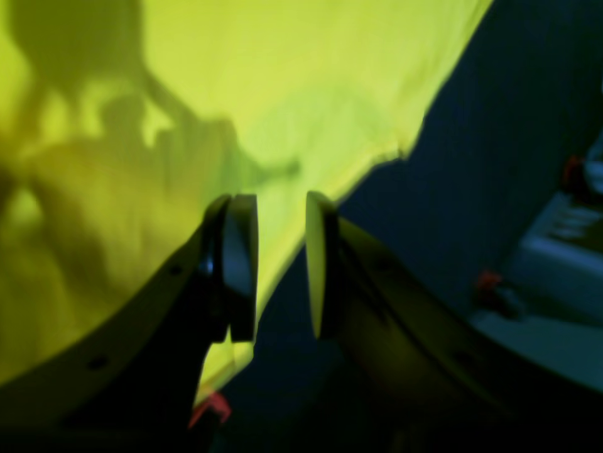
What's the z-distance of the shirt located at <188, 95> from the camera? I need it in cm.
Maybe 16.3 cm.
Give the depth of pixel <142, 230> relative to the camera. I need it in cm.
It's roughly 17.1 cm from the lens.
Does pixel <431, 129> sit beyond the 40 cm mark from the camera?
No
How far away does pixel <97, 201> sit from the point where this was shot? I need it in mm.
Close to 153 mm.
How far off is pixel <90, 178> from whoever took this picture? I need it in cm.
Close to 14.8 cm.
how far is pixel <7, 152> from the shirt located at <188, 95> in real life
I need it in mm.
Best guess: 79 mm.
